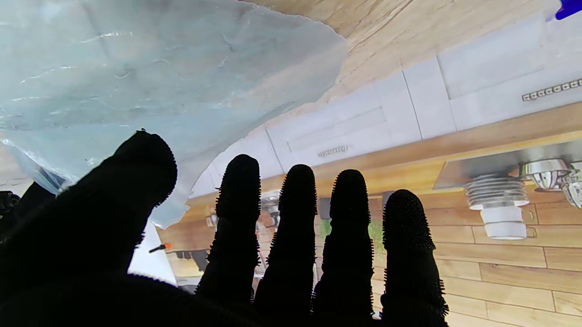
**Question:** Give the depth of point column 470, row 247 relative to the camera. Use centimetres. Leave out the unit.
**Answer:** 37.5

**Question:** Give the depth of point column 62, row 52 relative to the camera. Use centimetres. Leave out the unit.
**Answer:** 11.7

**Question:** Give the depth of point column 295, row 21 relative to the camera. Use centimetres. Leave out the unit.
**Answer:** 15.3

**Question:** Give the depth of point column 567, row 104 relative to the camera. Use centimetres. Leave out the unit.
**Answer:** 29.1

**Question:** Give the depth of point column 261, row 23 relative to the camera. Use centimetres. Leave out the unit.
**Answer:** 14.3

